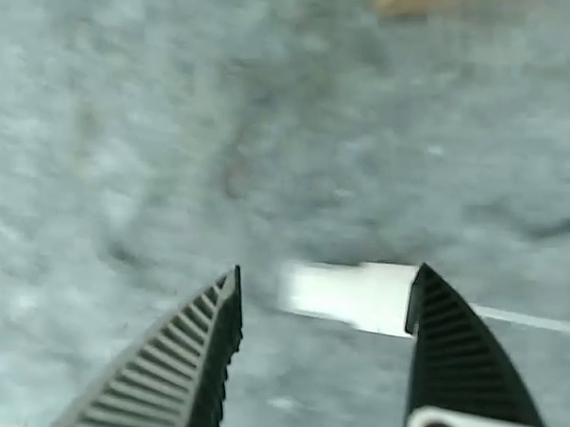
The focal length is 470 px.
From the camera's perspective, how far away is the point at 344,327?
0.516 feet

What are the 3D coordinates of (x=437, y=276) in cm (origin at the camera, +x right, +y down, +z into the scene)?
(3.9, 1.6, 12.0)

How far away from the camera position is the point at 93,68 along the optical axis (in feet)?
0.47

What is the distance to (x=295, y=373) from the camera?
0.16 meters

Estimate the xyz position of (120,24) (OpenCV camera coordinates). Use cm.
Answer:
(-4.8, -5.5, 14.0)

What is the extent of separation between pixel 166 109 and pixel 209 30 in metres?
0.03

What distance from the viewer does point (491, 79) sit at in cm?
13.8

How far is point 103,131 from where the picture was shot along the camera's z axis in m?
0.15

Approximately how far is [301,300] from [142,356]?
68 millimetres

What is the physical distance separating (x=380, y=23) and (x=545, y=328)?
0.11 metres

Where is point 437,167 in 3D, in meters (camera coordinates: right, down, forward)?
(0.047, -0.014, 0.145)

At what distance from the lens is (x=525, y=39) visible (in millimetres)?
135

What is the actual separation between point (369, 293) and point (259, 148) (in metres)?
0.06

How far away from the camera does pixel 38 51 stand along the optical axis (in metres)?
0.14

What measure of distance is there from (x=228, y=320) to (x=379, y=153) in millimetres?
70

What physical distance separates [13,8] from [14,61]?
15 mm

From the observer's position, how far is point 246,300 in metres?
0.16

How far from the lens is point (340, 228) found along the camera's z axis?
0.494ft
